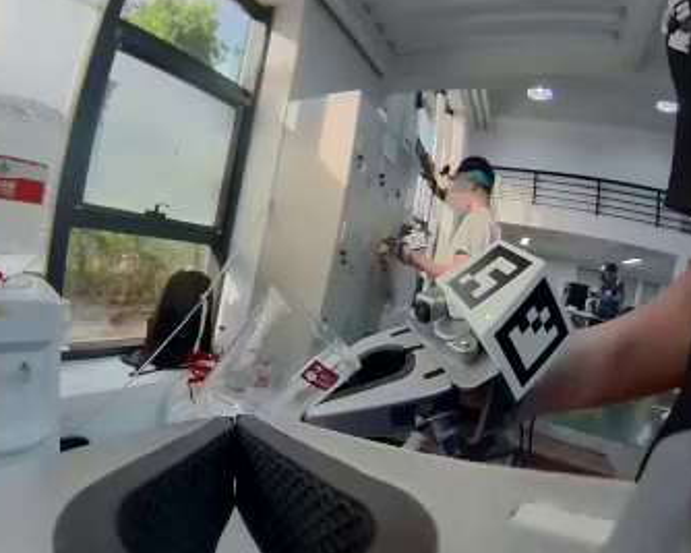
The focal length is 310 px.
(1) The spot at pixel x=342, y=324 is how far from the camera?
Solution: around 5 ft
(2) How much farther away does the spot at pixel x=435, y=137 sit than the spot at pixel x=381, y=483?
Solution: around 20 ft
(3) Looking at this photo, what's the depth of the spot at pixel x=164, y=303?
Solution: around 4 ft
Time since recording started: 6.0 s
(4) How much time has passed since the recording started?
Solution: 6.0 seconds have passed since the recording started.
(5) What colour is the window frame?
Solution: The window frame is black.
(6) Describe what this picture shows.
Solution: A gripper with dark textured fingers is near a clear plastic bag with a red label, beside another gripper carrying a cube with black-and-white markers, while a person in a cap stands by some lockers in a bright room with a large window.
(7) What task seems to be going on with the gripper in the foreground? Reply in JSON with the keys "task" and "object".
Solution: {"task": "handling a bag with hand-held grippers", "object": "clear plastic bag with a red label"}
